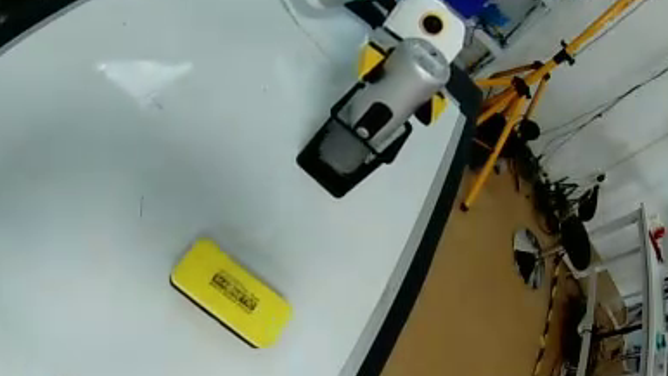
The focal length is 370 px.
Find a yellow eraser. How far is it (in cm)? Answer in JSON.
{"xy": [208, 276], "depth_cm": 31.3}
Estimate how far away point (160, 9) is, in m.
0.434
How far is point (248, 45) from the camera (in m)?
0.464
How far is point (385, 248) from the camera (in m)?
0.426
